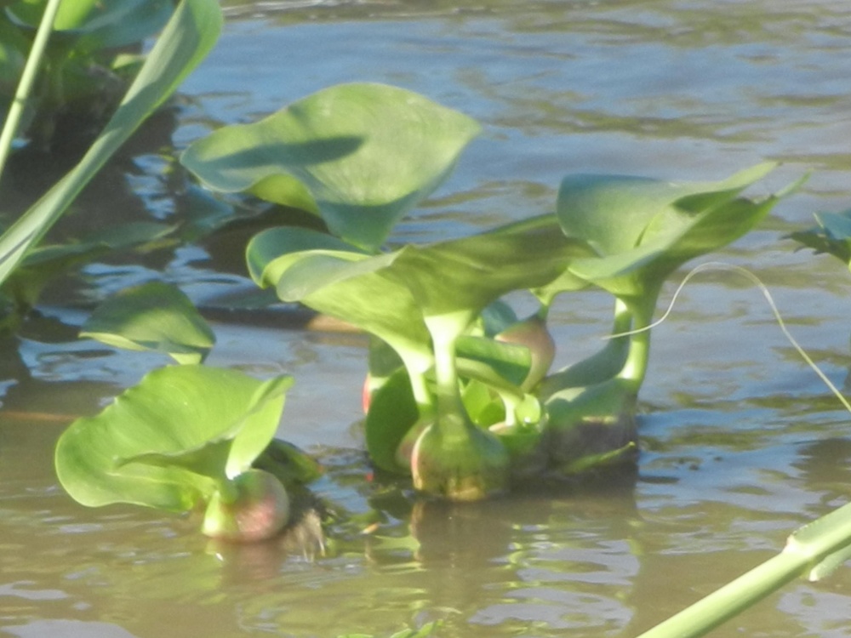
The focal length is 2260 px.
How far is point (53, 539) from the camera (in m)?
0.751
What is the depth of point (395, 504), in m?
0.773
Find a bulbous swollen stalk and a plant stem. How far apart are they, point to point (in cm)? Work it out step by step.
Bulbous swollen stalk: at (454, 432), depth ≈ 75.6 cm
Plant stem: at (637, 343), depth ≈ 79.2 cm
Gap across the image ≈ 7.1 cm
Depth gap = 79.2 - 75.6 = 3.6 cm
Total distance = √(gap across the image² + depth gap²) = √(7.1² + 3.6²) = 8.0 cm
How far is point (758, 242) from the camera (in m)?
1.054
